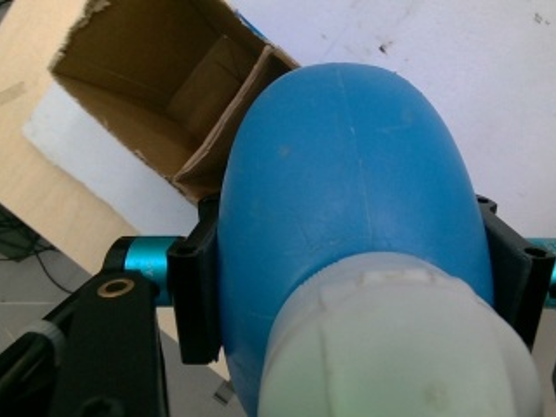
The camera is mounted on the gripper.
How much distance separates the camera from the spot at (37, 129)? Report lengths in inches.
16.1 inches
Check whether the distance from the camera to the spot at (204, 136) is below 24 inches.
yes
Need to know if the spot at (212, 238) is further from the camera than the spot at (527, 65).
no
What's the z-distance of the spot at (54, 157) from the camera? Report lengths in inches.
16.2 inches
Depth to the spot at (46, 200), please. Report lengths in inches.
16.8 inches
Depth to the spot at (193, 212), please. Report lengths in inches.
15.6 inches
